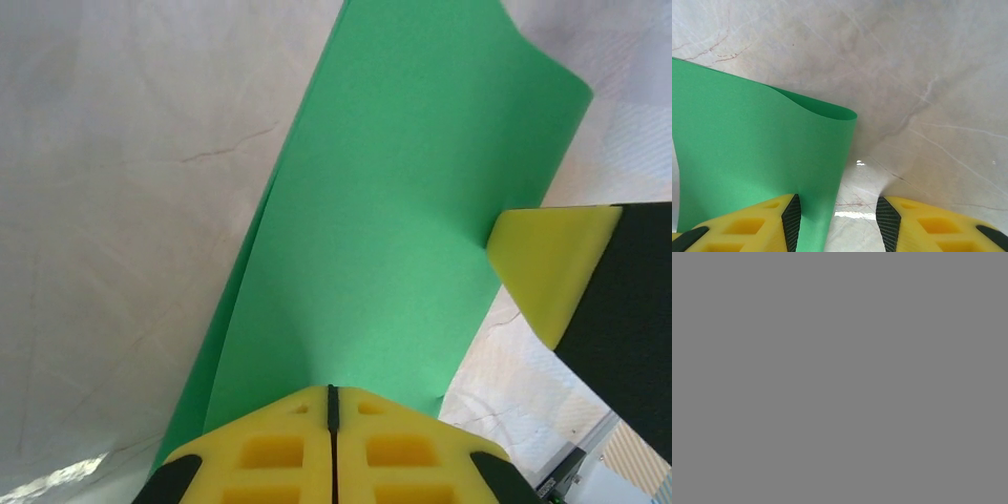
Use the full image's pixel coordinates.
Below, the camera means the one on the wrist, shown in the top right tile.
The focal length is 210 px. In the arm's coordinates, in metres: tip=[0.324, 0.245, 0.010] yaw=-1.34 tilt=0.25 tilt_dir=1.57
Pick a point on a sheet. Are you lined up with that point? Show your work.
Sheet: pixel (751, 147)
Where the gripper would land: (841, 201)
Gap right in the picture ≈ -0.042 m
Gap up in the picture ≈ 0.023 m
Picture right, in the arm's axes = (cos(yaw), sin(yaw)) = (cos(-1.34), sin(-1.34)) = (0.229, -0.973)
Picture up, in the arm's axes = (-sin(yaw), cos(yaw)) = (0.973, 0.229)
Move = gap right × picture right + gap up × picture up = -0.042 × (0.229, -0.973) + 0.023 × (0.973, 0.229) = (0.013, 0.046) m
Target = tip + move = (0.324, 0.245) + (0.013, 0.046) = (0.337, 0.291) m
Length of the move = √(0.013² + 0.046²) = 0.048 m
Lined up (within 0.02 m)? 0.048 ≥ 0.02, so no
